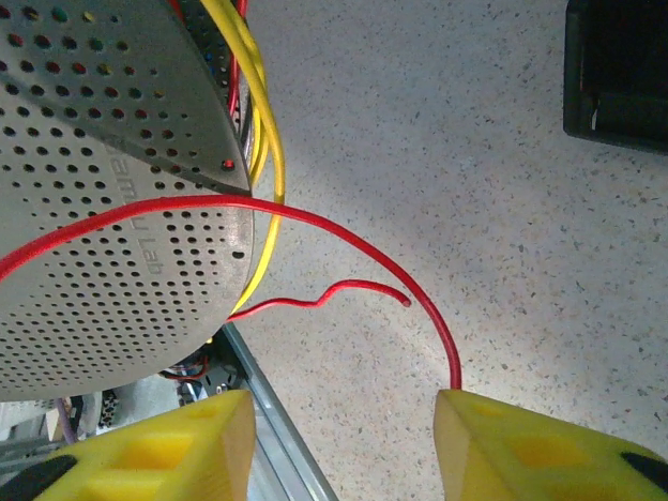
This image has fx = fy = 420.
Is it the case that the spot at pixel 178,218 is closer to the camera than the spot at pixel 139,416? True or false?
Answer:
true
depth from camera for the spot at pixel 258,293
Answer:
approximately 46.4 cm
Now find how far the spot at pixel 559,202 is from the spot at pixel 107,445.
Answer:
approximately 25.4 cm
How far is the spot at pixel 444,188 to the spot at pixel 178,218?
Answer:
approximately 23.1 cm
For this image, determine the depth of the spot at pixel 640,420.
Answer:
approximately 20.6 cm
